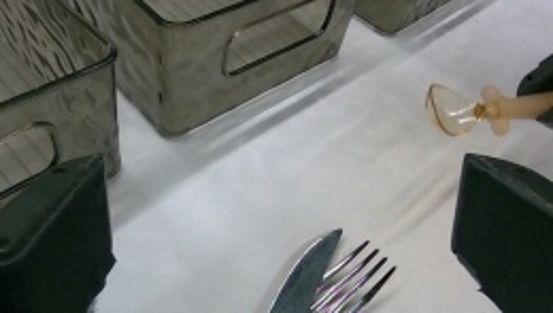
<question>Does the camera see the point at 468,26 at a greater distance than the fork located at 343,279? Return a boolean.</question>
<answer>true</answer>
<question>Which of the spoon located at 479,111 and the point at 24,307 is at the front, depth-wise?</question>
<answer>The point at 24,307 is nearer.</answer>
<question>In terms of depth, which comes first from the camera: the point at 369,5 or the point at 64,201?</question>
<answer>The point at 64,201 sits closer.</answer>
